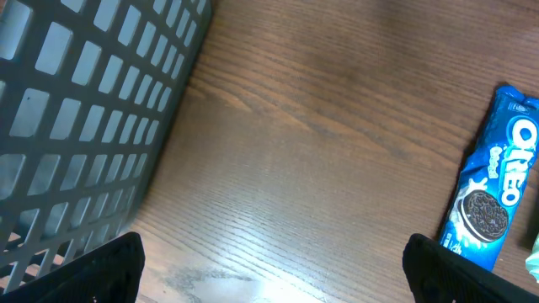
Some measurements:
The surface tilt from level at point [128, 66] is 85°.
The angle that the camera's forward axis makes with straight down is 8°.
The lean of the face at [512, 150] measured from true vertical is 74°.
